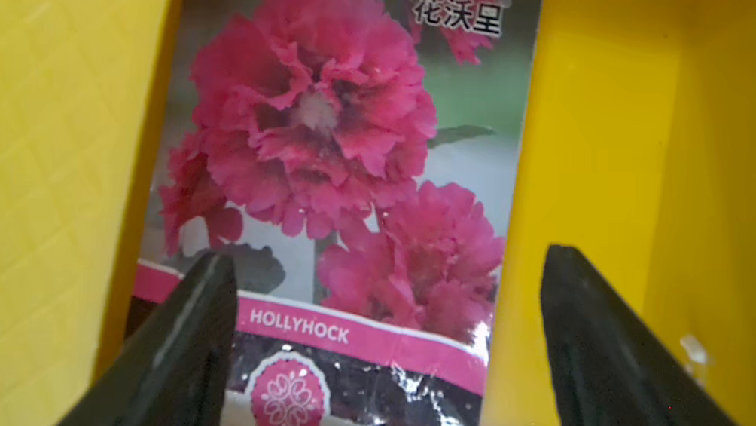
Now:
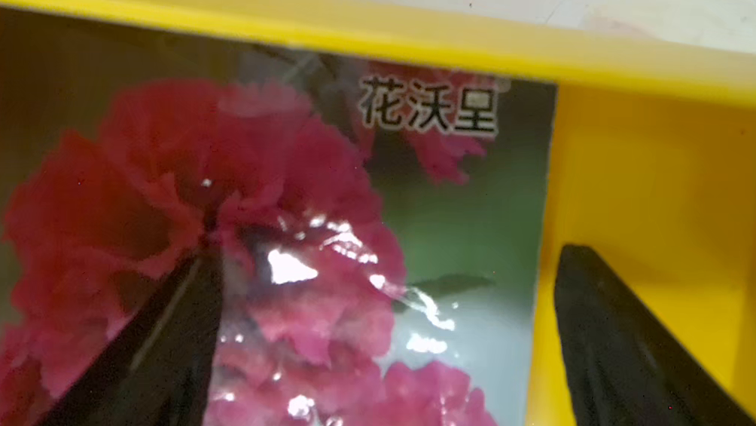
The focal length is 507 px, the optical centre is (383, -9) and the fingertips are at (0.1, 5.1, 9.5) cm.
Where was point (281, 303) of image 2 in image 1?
[355, 134]
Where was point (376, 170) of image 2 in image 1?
[422, 51]
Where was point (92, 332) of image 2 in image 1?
[239, 139]
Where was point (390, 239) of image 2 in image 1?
[428, 99]
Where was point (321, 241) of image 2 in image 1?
[384, 96]
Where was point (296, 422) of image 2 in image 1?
[360, 212]
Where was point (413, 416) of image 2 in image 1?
[436, 216]
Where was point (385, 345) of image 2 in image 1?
[421, 168]
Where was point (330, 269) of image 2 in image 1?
[389, 115]
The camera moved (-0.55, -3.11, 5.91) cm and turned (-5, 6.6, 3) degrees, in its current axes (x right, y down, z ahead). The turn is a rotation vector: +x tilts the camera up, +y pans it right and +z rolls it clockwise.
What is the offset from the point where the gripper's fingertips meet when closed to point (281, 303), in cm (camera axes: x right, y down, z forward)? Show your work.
In image 1: (355, 134)
Lens distortion: small
With the camera's turn undone = (355, 134) rotated by (5, -6.6, -3) degrees = (303, 91)
Parallax in y = 91 - 303 = -212 px
Pixels from centre = 91 - (-9) = 100 px
Depth = (focal length * move down - pixels from centre * move ahead) / parallax = (507 * (-3.11) - 100 * 5.91) / (-212) = (-1576.77 - 591) / (-212) = -2167.77 / (-212) = 10.2 cm
Right of the camera: about -2.1 cm
Down from the camera: about 5.9 cm
Offset = (right, down, depth) - fingertips = (-2.1, 5.9, 10.2) - (0.1, 5.1, 9.5) = (-2.2, 0.8, 0.7) cm
Between the fingers? maybe
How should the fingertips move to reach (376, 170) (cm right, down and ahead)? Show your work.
In image 1: (422, 51)
Lens distortion: small
With the camera's turn undone = (422, 51) rotated by (5, -6.6, -3) degrees = (365, 6)
Parallax in y = 6 - 170 = -164 px
Pixels from centre = 6 - (-9) = 15 px
Depth = (focal length * move down - pixels from centre * move ahead) / parallax = (507 * (-3.11) - 15 * 5.91) / (-164) = (-1576.77 - 88.65) / (-164) = -1665.42 / (-164) = 10.2 cm
Right of the camera: about -0.1 cm
Down from the camera: about 3.4 cm
Offset = (right, down, depth) - fingertips = (-0.1, 3.4, 10.2) - (0.1, 5.1, 9.5) = (-0.2, -1.7, 0.7) cm
Between the fingers? maybe
